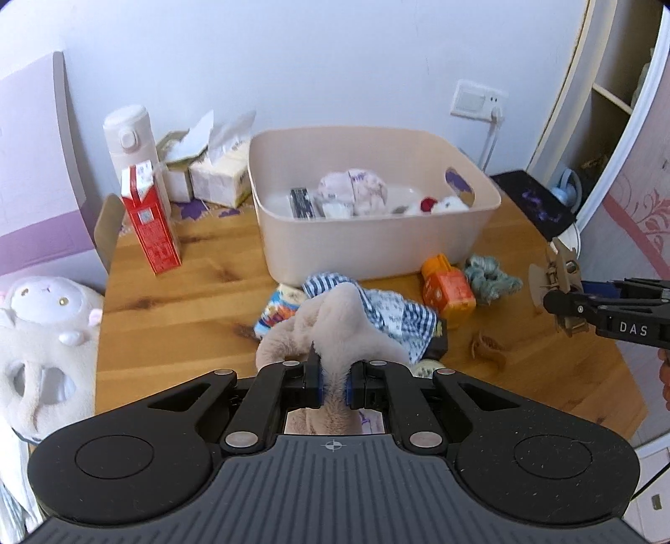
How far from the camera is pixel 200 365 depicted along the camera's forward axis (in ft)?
0.974

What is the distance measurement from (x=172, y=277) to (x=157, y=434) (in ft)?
1.151

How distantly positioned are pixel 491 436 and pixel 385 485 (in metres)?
0.028

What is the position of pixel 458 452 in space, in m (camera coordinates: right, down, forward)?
(0.026, 0.036, 0.055)

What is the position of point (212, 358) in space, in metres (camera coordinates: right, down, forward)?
(-0.134, 0.081, 0.306)

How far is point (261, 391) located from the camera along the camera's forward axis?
8.2 cm

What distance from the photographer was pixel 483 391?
8.0cm

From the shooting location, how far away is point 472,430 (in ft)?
0.202

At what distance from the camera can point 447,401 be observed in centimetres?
8.0

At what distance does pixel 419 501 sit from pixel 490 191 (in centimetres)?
41.4

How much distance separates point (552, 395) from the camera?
0.325 metres

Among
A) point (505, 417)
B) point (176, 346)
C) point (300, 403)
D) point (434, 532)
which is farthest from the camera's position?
point (176, 346)

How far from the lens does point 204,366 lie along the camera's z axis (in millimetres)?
297

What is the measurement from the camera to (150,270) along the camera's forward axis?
357 mm

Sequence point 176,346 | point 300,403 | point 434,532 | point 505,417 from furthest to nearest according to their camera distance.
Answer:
1. point 176,346
2. point 300,403
3. point 505,417
4. point 434,532

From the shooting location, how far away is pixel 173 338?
0.308 m

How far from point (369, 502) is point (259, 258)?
0.387 metres

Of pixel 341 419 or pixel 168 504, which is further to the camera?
pixel 341 419

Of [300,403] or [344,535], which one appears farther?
[300,403]

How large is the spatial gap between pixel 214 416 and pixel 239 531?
4.3cm

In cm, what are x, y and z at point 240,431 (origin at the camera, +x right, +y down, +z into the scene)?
(-2.2, 3.4, 6.3)

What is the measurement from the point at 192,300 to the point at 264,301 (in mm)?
89
